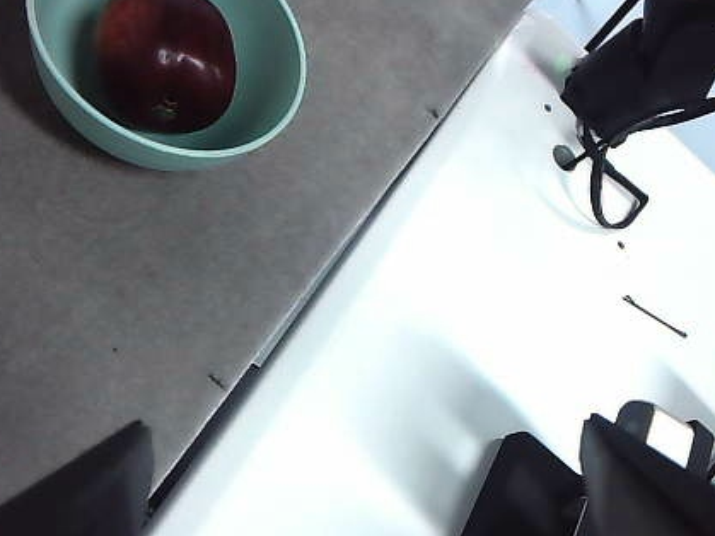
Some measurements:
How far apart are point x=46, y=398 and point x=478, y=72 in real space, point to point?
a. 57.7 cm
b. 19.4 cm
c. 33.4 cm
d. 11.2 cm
c. 33.4 cm
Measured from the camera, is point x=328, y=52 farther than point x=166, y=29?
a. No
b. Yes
b. Yes
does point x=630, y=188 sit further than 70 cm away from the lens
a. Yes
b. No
b. No
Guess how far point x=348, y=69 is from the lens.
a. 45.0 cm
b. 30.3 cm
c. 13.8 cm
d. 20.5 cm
a. 45.0 cm
